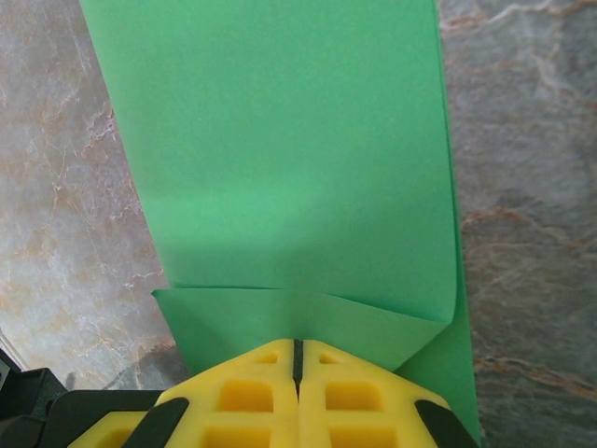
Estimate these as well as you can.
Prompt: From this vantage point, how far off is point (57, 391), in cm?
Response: Estimated at 13.1 cm.

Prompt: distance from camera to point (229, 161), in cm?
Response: I'd say 8.8 cm.

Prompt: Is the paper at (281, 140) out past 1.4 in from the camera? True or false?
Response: True

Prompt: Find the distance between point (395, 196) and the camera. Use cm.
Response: 6.6 cm from the camera.

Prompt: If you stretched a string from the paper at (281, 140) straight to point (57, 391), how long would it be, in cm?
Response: Estimated: 12.8 cm.

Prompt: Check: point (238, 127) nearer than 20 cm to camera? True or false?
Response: True

